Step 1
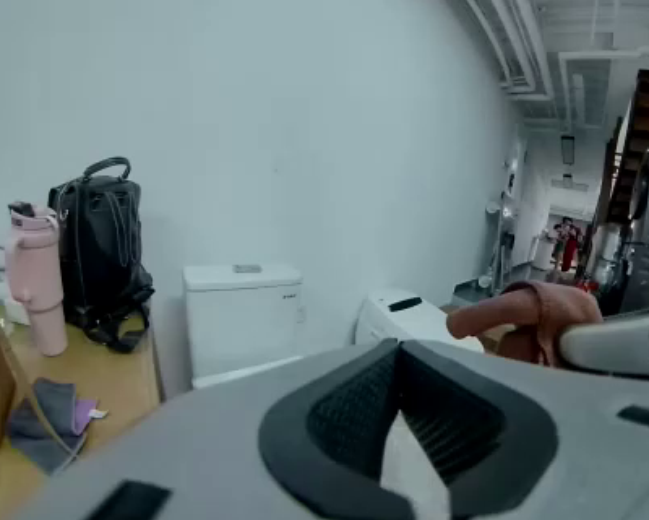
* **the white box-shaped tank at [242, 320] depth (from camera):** 0.764 metres
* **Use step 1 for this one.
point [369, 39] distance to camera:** 0.856 metres
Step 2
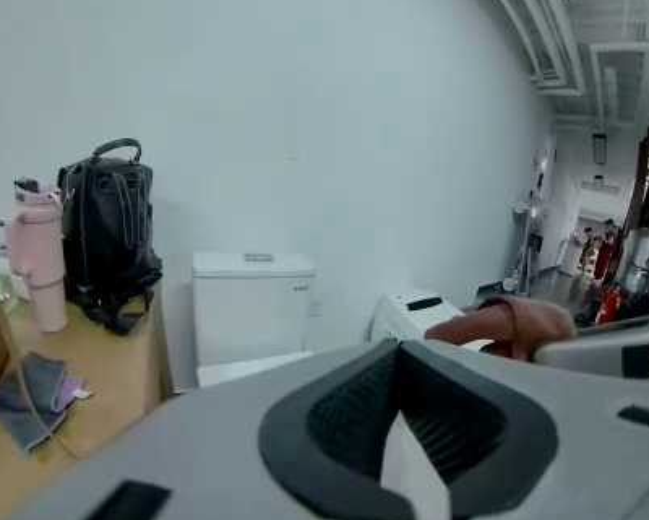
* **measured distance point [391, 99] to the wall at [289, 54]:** 0.484 metres
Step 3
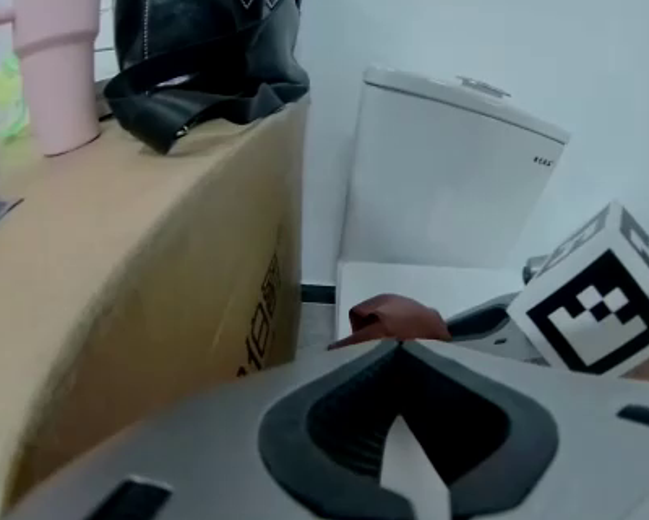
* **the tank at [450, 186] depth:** 0.323 metres
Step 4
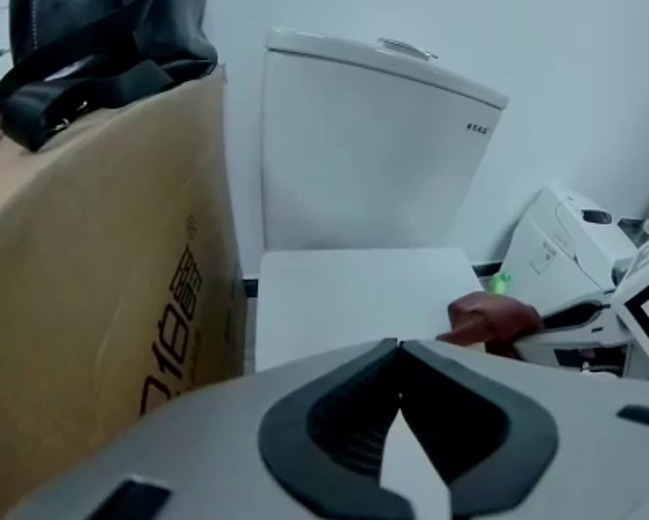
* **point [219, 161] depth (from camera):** 0.462 metres
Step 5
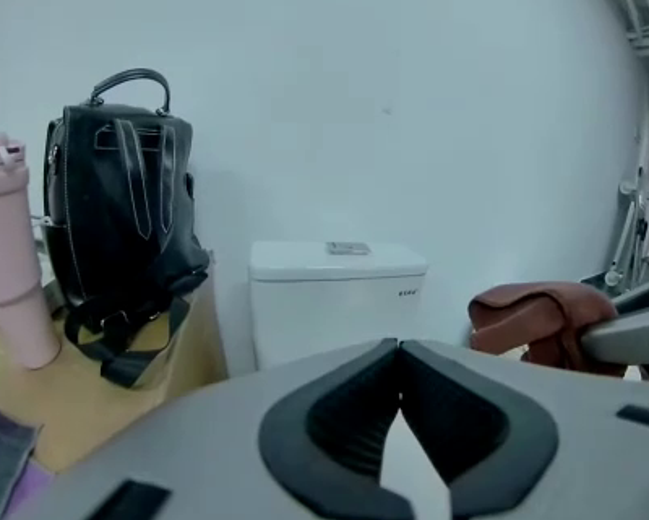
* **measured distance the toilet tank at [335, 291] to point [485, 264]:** 0.702 metres
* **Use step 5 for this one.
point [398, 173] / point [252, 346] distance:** 0.638 metres
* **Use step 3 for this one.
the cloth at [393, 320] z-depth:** 0.212 metres
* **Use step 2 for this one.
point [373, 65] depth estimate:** 0.821 metres
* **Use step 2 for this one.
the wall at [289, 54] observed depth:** 0.690 metres
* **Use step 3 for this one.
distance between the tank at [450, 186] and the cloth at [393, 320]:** 0.237 metres
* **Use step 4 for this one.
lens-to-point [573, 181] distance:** 0.607 metres
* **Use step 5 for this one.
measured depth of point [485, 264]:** 0.818 metres
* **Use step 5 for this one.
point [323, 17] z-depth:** 0.417 metres
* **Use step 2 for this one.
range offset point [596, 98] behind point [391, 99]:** 0.282 metres
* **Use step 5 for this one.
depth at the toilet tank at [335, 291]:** 0.455 metres
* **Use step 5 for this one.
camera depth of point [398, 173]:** 0.607 metres
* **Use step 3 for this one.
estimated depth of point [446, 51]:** 0.333 metres
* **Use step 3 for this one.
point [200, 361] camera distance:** 0.166 metres
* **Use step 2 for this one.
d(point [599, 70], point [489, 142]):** 1.432 metres
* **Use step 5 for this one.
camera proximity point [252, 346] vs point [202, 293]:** point [202, 293]
